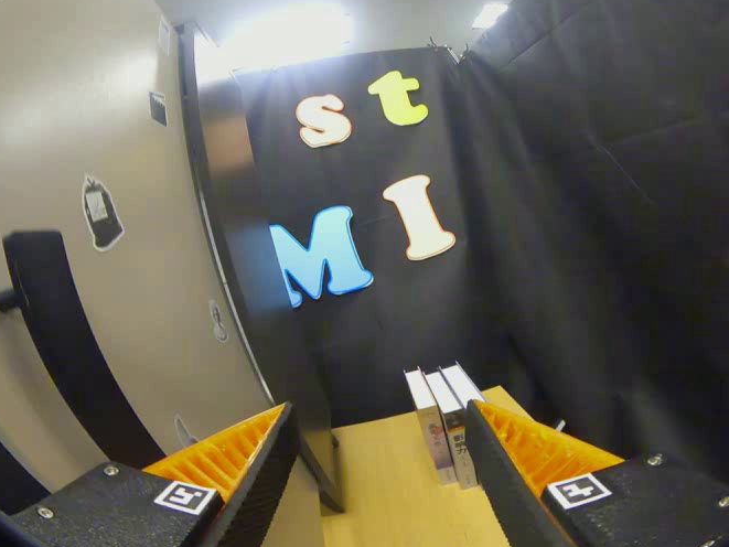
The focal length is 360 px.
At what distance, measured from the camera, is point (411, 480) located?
56.1cm

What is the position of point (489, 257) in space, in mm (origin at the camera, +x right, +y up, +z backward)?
(373, 51, -1014)

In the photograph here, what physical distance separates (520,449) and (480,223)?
99.9 cm

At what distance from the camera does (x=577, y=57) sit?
1.751ft

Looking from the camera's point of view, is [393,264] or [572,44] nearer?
[572,44]

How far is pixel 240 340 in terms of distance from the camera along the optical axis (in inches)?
15.26

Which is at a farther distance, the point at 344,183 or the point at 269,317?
the point at 344,183

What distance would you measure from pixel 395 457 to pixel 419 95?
4.009 feet

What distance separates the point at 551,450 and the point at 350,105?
1.201 m

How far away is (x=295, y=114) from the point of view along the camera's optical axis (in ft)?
3.415

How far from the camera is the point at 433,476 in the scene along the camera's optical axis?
0.555 m

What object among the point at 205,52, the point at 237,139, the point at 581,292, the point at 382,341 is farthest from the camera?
the point at 382,341

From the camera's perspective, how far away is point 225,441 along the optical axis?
0.343ft

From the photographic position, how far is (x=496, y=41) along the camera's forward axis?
30.47 inches

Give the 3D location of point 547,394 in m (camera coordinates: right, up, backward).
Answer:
(0.531, -0.414, -0.889)

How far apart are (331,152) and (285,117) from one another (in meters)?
0.224

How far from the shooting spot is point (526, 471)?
0.280ft
